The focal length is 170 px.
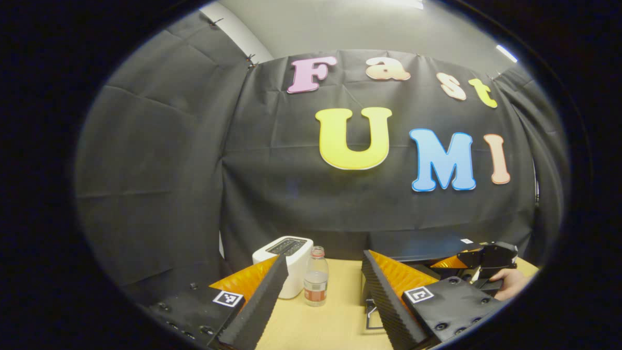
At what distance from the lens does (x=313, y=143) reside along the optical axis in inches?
29.03

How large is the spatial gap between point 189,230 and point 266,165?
19.92 inches

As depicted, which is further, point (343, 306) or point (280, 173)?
point (280, 173)

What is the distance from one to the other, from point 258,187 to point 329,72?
33.00 inches

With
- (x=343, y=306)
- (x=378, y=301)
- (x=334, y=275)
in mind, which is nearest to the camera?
(x=378, y=301)

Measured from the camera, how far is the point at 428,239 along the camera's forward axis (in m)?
0.389

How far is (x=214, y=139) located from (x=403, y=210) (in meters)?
0.960

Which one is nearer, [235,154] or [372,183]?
[372,183]

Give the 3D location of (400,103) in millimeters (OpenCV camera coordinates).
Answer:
(437, -411, 667)

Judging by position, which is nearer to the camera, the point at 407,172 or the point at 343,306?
the point at 343,306

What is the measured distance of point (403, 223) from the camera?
0.594m

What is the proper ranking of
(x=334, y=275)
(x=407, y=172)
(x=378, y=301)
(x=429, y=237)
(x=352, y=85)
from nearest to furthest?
(x=378, y=301), (x=429, y=237), (x=334, y=275), (x=407, y=172), (x=352, y=85)

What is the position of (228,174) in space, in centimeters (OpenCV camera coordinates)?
(-42.6, -0.7, 78.6)

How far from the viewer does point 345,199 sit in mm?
674

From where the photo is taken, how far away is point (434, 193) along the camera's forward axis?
0.567 meters

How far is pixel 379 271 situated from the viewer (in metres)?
0.096

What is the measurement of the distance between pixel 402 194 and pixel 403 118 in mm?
402

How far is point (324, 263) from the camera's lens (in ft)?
1.147

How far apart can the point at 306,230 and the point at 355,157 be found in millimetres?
421

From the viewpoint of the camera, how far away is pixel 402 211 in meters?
0.603

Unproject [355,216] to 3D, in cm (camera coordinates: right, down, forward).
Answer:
(18.4, 19.6, 65.4)

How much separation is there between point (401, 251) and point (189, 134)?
94.1 centimetres

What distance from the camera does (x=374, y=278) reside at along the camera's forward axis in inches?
3.72
